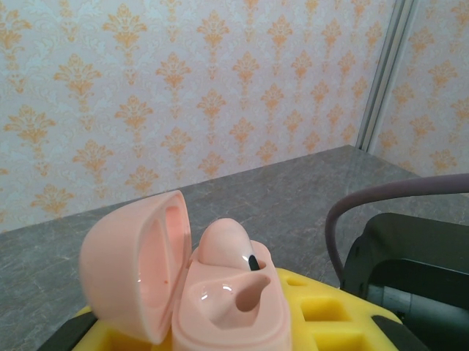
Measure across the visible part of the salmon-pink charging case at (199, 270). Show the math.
True span ≈ 4.6 cm
Opposite edges: (80, 270), (275, 270)
Apparent span = 275 − 80 = 195 px
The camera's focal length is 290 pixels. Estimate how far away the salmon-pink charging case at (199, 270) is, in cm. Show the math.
Distance = focal length × true span ÷ apparent span = 290 × 4.6 ÷ 195 = 6.8 cm
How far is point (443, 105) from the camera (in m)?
0.65
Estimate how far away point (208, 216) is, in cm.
49.7
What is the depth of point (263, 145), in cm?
64.8
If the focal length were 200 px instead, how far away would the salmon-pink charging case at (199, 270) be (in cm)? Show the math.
Distance = focal length × true span ÷ apparent span = 200 × 4.6 ÷ 195 = 4.7 cm
